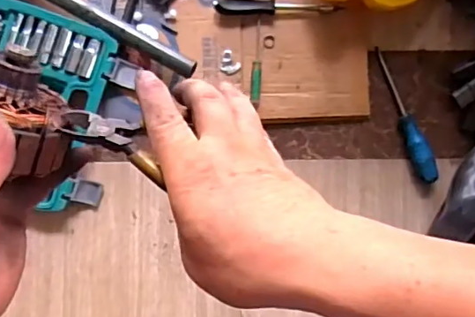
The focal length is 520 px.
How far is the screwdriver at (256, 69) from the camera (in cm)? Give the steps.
Edges: (259, 18), (254, 108)
Actual size across the line of sight: about 12.3 cm
Size in pixels = sqrt((259 - 254)^2 + (108 - 18)^2) = 90 px
Depth = focal length * actual size / size in pixels = 520 * 12.3 / 90 = 71.1 cm
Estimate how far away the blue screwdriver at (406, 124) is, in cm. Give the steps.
Edges: (376, 48), (432, 184)
Actual size across the line of sight: about 20.2 cm
Size in pixels = sqrt((432 - 376)^2 + (184 - 48)^2) = 147 px
Depth = focal length * actual size / size in pixels = 520 * 20.2 / 147 = 71.5 cm
